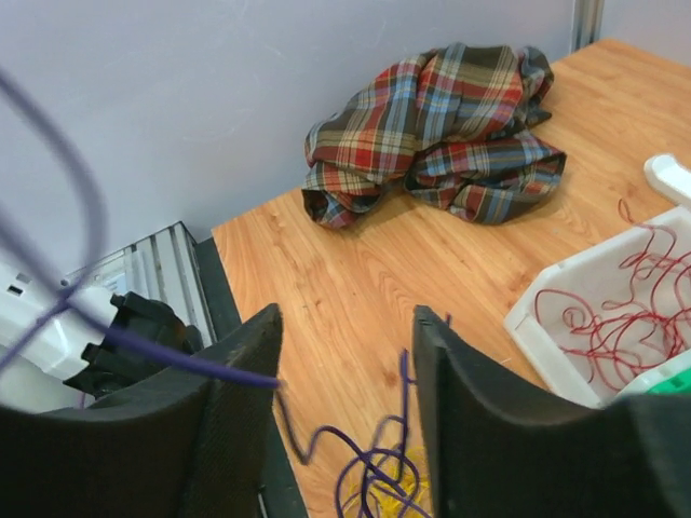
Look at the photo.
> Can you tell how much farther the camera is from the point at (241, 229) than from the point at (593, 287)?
24.9 cm
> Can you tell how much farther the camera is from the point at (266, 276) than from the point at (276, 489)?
16.5 cm
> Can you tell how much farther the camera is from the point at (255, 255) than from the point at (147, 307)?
21.5 cm
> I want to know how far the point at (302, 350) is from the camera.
49.3 cm
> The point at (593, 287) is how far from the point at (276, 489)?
33.6 cm
